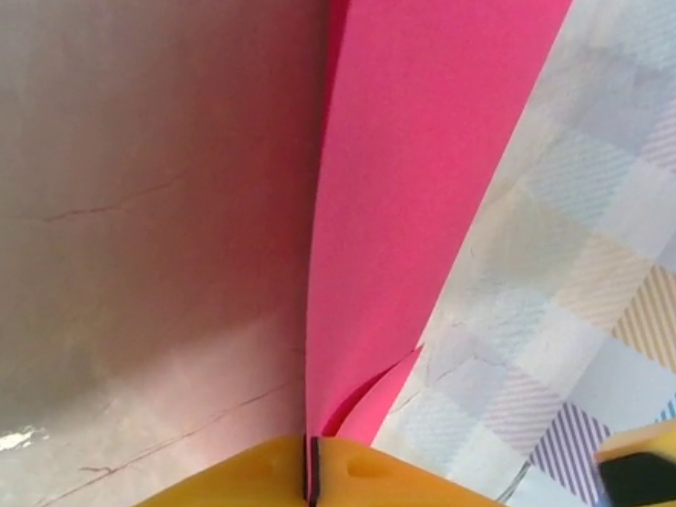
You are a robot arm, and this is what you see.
distance camera to point <170, 146> ... 76 mm
3D distance between point <242, 443> and point <147, 411> ... 38 mm
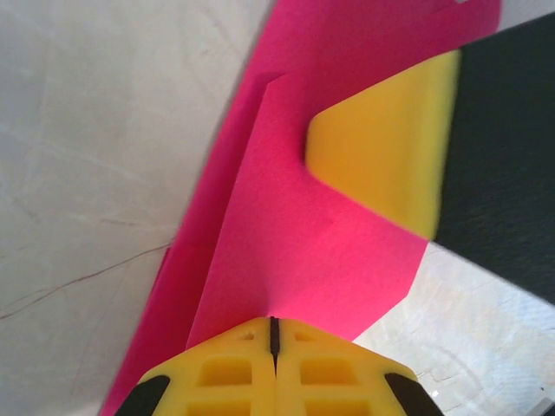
distance camera to point <418, 304> ... 150 mm
3D distance between point <135, 135> and the paper at <285, 242> ... 49 mm
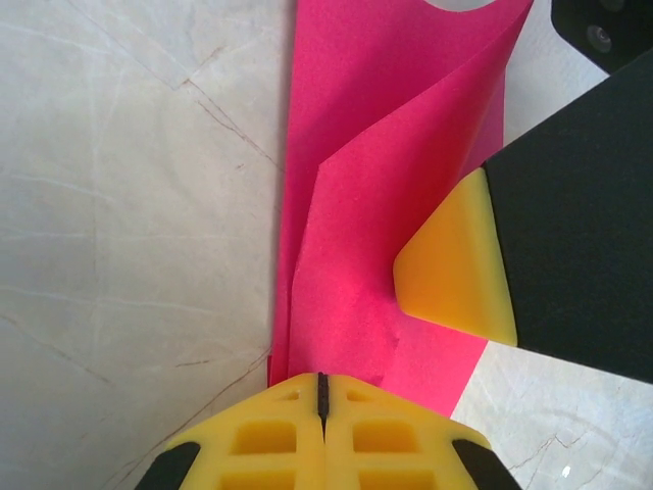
distance camera to the paper at <378, 184> ... 101 mm
3D distance between the paper at <378, 184> and point <57, 401> ... 80 mm
